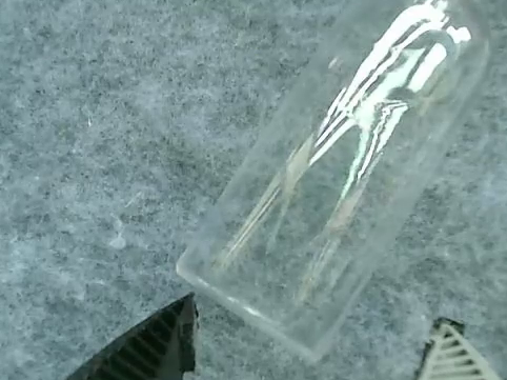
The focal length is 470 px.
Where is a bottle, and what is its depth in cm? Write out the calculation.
Location: (286, 251)
Endpoints: (282, 105), (421, 190)
Apparent span = √((421 - 282)² + (190 - 105)²) = 163 px
Actual span ≈ 4.8 cm
Distance = focal length × actual span / apparent span = 470 × 4.8 / 163 = 13.8 cm
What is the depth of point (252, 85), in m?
0.14
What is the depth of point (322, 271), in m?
0.14
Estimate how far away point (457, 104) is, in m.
0.14
